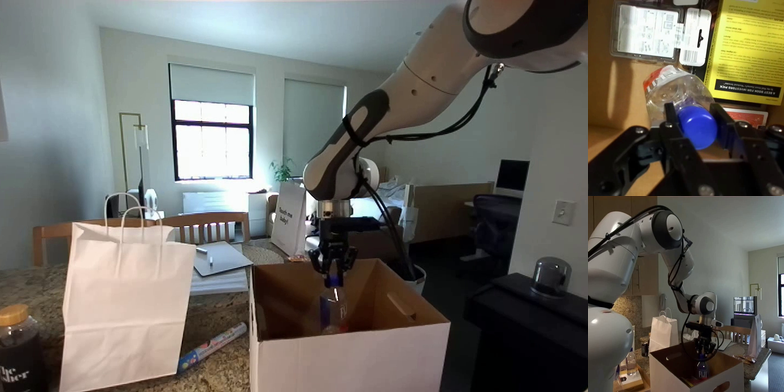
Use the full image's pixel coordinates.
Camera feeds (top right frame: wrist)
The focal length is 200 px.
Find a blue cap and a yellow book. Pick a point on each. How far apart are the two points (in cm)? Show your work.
Blue cap: at (699, 129), depth ≈ 15.3 cm
Yellow book: at (754, 48), depth ≈ 34.9 cm
Difference in the image plane ≈ 17.7 cm
Depth difference = 34.9 - 15.3 = 19.6 cm
Distance = √(difference in the image plane² + depth difference²) = √(17.7² + 19.6²) = 26.4 cm
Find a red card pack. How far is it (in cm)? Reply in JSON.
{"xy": [751, 117], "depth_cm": 39.4}
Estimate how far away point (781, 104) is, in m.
0.368
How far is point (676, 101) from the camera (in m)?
0.188
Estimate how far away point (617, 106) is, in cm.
39.9
